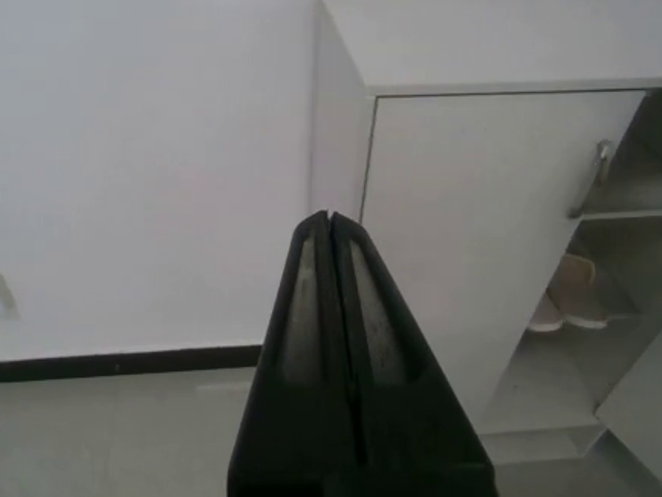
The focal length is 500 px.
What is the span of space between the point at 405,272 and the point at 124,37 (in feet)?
1.443

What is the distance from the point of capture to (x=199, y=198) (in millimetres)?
763

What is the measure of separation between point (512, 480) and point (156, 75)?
0.907 metres

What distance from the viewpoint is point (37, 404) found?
3.139 ft

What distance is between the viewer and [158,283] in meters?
0.874

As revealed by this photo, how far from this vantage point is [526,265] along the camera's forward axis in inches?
22.17

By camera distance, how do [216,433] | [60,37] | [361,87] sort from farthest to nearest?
1. [216,433]
2. [60,37]
3. [361,87]

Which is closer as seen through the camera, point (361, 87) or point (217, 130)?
point (361, 87)

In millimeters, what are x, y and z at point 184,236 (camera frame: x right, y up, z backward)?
(-242, 20, -810)

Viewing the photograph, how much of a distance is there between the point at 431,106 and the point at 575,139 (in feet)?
0.481

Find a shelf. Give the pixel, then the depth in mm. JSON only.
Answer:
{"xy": [641, 199], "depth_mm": 678}

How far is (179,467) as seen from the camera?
90.4 cm

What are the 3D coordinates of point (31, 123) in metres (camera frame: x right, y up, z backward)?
(-0.404, 0.169, -0.643)

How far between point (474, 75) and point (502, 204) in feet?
0.445

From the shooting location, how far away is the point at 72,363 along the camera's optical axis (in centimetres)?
97.2

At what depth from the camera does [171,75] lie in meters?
0.635

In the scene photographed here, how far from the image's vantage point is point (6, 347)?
92.5 cm
